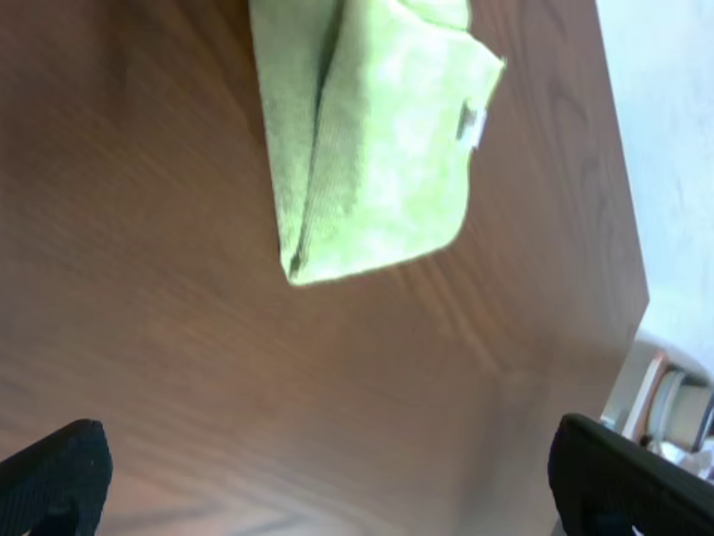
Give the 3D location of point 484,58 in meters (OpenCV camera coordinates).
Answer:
(0.072, -0.120, 0.282)

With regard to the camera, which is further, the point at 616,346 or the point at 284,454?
the point at 616,346

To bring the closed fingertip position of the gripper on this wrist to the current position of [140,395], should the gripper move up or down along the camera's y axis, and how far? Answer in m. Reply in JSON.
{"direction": "down", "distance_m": 0.027}

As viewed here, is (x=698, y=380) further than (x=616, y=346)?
Yes

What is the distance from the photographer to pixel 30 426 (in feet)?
0.620

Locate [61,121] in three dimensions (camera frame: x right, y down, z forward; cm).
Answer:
(-10.9, -5.4, 17.0)

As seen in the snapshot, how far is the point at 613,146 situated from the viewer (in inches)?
23.98

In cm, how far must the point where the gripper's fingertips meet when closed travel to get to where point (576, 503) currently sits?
4.9

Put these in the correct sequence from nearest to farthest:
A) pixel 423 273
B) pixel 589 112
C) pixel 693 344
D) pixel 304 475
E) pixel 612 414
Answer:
pixel 304 475 < pixel 423 273 < pixel 589 112 < pixel 693 344 < pixel 612 414

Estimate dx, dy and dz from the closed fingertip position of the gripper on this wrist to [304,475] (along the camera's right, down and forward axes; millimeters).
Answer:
(-29, 110, 238)

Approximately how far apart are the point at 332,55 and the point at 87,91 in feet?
0.345

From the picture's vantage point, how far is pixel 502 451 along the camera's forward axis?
2.004 ft

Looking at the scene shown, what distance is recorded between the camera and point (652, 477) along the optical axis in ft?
0.232

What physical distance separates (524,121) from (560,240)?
0.185 meters

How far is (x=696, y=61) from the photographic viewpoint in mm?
522

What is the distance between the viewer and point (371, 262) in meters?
0.268

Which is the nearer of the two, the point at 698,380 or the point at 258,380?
the point at 258,380

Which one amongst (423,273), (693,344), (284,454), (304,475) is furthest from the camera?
(693,344)

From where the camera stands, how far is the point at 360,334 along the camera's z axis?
1.102 ft

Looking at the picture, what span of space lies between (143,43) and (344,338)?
8.25 inches

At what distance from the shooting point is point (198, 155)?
213 mm

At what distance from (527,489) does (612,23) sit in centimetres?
62.2

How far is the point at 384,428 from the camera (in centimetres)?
39.2

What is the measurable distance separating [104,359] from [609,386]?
3.149 feet

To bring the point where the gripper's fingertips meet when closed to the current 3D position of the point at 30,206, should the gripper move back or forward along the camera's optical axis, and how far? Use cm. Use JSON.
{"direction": "forward", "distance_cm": 7.4}

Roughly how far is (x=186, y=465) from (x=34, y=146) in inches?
6.96

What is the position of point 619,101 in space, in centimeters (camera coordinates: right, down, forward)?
(31.8, -20.2, 61.0)
